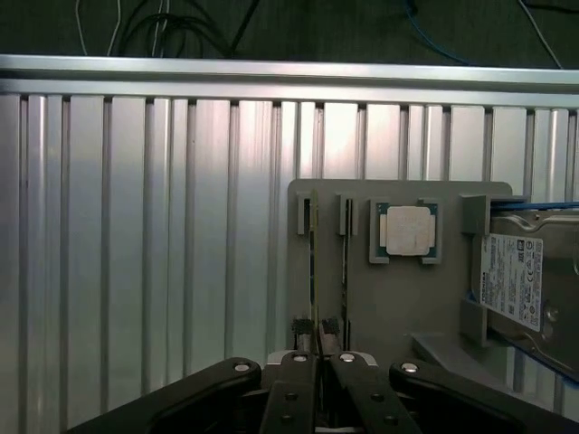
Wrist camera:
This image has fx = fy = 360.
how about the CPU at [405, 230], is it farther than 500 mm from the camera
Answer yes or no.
No.
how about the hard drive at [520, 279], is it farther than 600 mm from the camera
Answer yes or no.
No.
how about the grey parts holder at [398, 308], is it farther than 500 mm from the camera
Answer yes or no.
No.
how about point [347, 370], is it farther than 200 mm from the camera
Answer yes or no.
No.
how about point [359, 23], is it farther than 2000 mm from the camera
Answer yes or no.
No.
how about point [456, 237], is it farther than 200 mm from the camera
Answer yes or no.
Yes.
